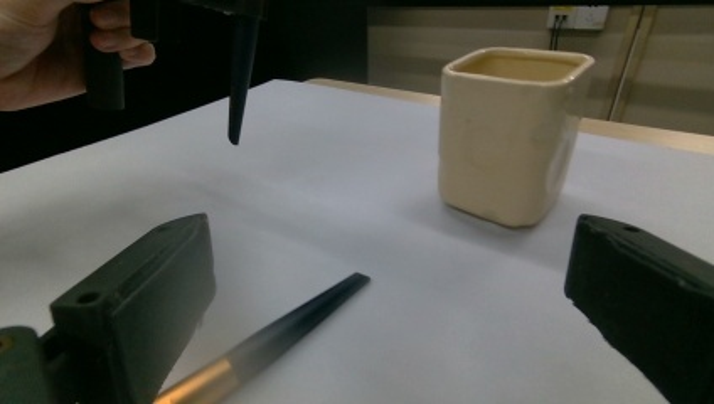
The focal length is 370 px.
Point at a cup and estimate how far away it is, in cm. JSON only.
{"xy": [506, 135], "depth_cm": 23.0}
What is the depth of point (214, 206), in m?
0.335
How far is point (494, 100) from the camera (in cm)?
22.4
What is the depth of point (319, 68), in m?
1.396
